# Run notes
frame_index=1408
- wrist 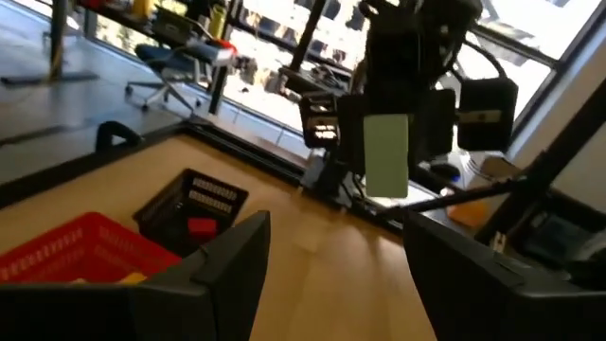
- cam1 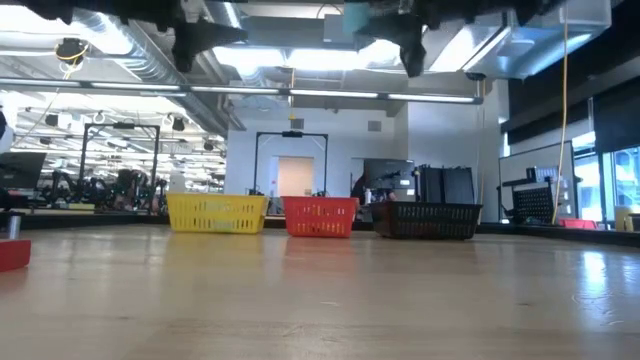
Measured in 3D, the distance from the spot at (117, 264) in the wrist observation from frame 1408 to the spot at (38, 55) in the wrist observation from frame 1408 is 3.58 meters.
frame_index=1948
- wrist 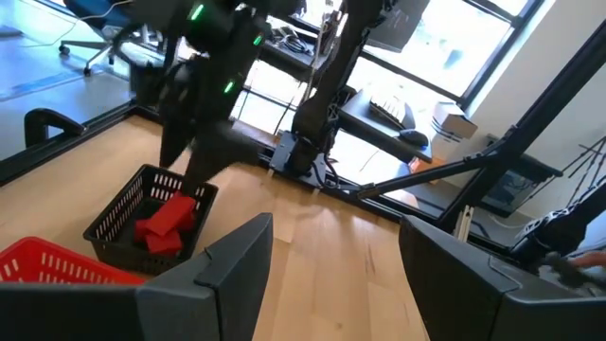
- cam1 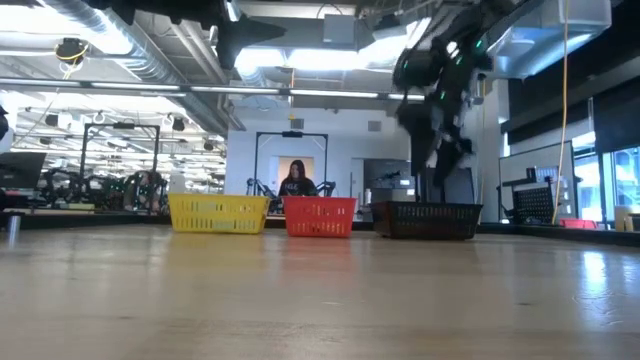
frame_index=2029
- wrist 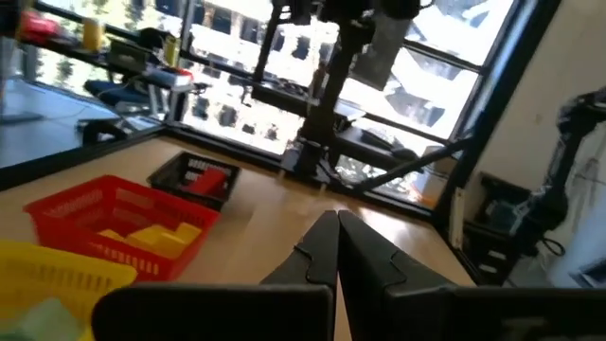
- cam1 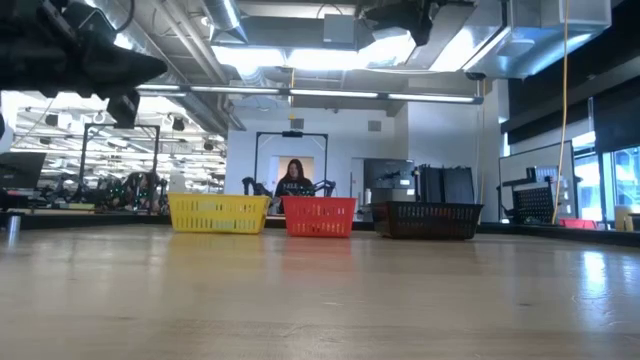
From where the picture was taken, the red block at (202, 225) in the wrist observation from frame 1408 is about 0.44 meters away.
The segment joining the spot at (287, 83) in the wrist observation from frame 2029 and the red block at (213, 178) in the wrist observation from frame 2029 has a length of 0.99 meters.
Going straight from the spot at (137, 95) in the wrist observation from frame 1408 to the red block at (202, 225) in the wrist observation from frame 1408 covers 3.14 meters.
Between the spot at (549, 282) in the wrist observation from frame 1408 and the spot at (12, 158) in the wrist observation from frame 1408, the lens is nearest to the spot at (549, 282) in the wrist observation from frame 1408.
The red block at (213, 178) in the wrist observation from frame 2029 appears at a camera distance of 0.52 meters.
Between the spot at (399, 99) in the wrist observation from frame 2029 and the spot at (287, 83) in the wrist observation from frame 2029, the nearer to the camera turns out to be the spot at (287, 83) in the wrist observation from frame 2029.
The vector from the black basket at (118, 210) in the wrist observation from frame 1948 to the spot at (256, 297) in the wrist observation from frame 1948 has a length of 0.38 meters.
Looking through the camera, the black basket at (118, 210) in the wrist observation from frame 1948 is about 0.39 meters away.
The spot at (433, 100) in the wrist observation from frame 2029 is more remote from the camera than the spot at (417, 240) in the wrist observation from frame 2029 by 2.72 meters.
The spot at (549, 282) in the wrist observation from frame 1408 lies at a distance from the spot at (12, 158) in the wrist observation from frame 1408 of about 2.34 meters.
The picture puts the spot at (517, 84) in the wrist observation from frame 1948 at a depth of 2.78 meters.
